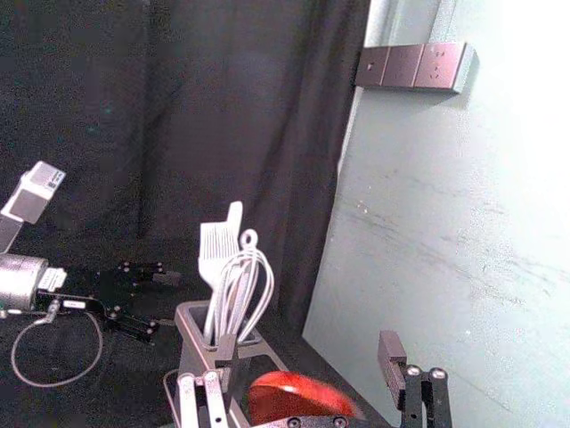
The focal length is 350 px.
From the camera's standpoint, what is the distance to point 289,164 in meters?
0.930

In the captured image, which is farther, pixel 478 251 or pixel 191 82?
pixel 191 82

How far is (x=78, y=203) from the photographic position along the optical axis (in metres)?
0.750

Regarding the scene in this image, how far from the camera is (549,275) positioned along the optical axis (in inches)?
22.68

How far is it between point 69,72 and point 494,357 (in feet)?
3.138

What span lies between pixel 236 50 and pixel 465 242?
0.638 meters

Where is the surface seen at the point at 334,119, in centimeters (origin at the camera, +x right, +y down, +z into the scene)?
(13.0, -24.6, 90.9)

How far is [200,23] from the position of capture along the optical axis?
29.09 inches

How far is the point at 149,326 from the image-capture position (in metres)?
0.389

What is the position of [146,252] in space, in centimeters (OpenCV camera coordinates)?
(-31.4, 8.6, 79.7)

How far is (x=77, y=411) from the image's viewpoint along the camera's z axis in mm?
376

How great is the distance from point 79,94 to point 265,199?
0.483 metres

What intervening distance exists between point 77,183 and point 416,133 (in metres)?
0.738

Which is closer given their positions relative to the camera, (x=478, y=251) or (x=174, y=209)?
(x=478, y=251)

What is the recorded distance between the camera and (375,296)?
2.825 ft

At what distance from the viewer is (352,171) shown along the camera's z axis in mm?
929

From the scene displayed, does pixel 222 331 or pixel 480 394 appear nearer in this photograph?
pixel 222 331

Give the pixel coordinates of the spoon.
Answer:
(289, 398)
